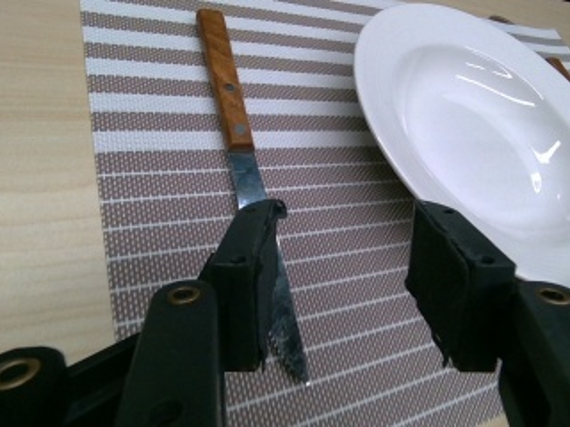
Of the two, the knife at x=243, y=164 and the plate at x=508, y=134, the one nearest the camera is the knife.
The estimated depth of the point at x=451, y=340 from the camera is 7.8 cm.
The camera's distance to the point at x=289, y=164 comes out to 20.2 cm.
